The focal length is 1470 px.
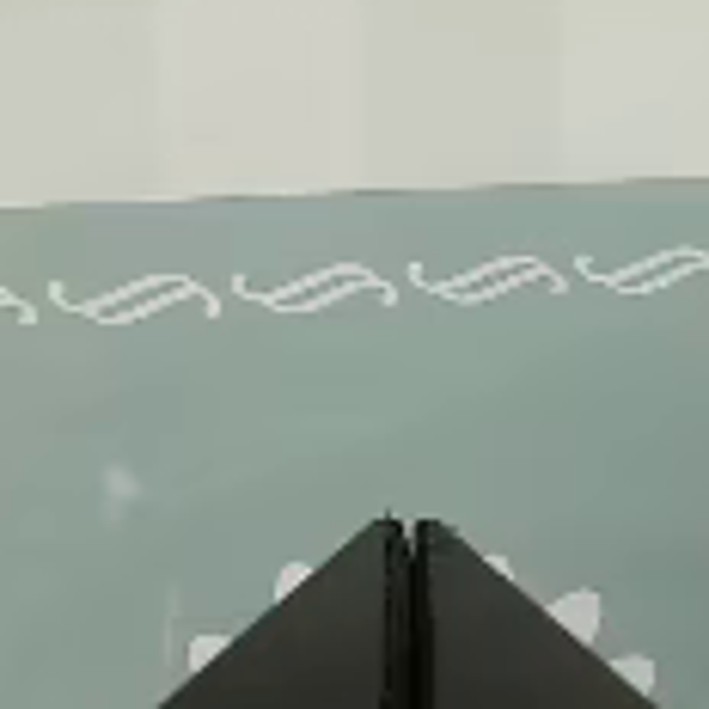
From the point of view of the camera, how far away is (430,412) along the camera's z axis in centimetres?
29.6

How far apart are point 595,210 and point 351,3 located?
0.064m

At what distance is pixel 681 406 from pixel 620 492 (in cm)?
2.2

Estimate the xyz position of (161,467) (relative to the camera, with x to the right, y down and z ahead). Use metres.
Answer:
(-0.038, 0.022, 0.290)

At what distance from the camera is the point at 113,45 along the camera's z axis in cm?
28.1

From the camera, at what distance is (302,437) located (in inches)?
11.55

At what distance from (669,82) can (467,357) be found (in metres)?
0.069

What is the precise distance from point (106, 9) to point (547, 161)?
0.297 ft

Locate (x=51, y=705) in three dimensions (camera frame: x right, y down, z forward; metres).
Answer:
(-0.059, 0.069, 0.292)

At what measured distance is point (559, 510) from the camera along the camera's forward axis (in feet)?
0.988

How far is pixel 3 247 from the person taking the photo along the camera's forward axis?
0.923 ft

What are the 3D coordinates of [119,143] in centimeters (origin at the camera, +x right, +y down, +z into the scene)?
(-4.5, -4.0, 28.3)

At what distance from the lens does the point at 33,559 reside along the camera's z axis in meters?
0.288

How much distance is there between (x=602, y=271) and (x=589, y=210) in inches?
0.50

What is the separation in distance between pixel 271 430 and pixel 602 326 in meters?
0.070

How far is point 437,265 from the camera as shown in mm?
293

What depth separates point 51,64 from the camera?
280mm

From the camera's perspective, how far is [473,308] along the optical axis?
0.295 metres
